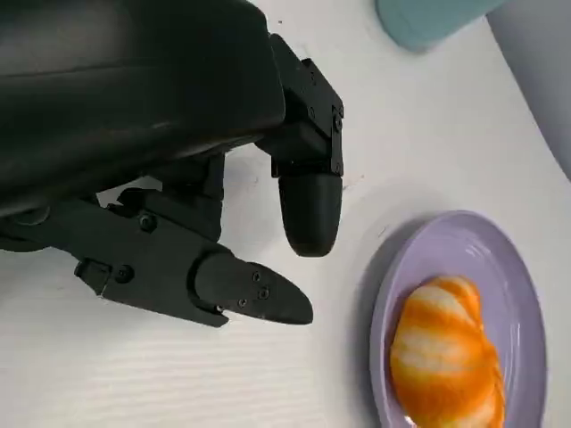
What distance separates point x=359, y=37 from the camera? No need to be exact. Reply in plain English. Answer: Its depth is about 10 inches.
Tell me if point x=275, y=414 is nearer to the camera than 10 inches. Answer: Yes.
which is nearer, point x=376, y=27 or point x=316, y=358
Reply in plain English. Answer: Should be point x=316, y=358.
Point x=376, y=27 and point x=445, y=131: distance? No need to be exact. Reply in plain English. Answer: Somewhere around 4 inches.
